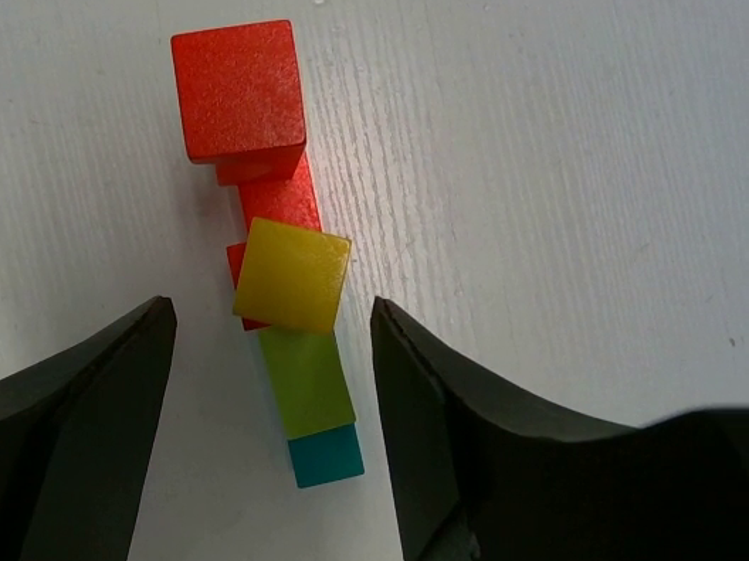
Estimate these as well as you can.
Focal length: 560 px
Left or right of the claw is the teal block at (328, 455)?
right
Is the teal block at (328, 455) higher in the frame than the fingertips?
no
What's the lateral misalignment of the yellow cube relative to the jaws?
0.6 centimeters to the right
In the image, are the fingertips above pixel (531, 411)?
yes
